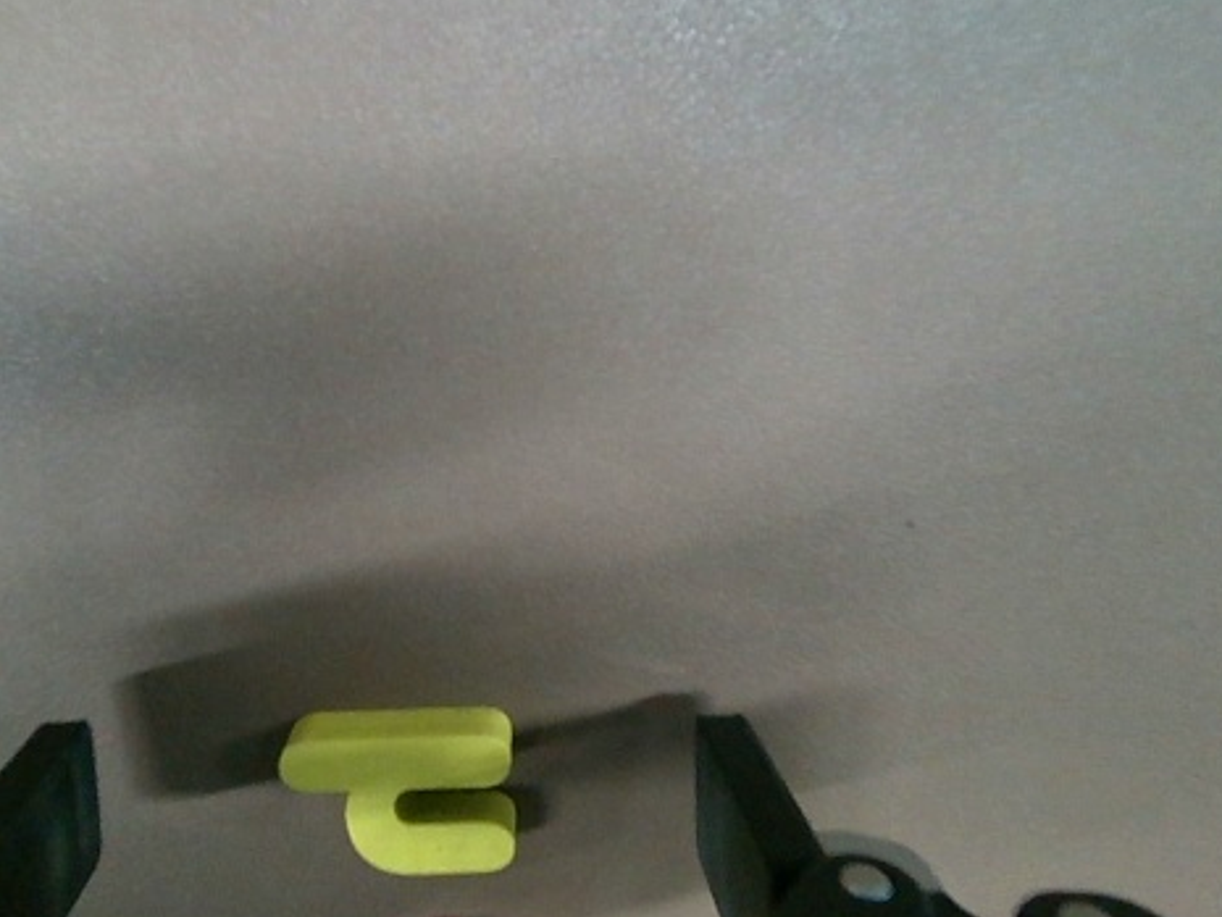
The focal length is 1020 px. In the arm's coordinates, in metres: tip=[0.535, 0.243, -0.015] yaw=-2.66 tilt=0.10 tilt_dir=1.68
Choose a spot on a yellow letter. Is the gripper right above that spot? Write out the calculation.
Yellow letter: at (406, 784)
Where the gripper would land: (398, 731)
Error right in the image ≈ 0.002 m
Error up in the image ≈ 0.002 m
Image right, in the arm's axes = (cos(yaw), sin(yaw)) = (cos(-2.66), sin(-2.66)) = (-0.886, -0.463)
Image up, in the arm's axes = (-sin(yaw), cos(yaw)) = (0.463, -0.886)
Move = error right · image right + error up · image up = 0.002 · (-0.886, -0.463) + 0.002 · (0.463, -0.886) = (-0.001, -0.003) m
Goal = tip + move = (0.535, 0.243) + (-0.001, -0.003) = (0.534, 0.240) m
Length of the move = √((-0.001)² + (-0.003)²) = 0.003 m
Lined up (within 0.02 m)? 0.003 < 0.02, so yes
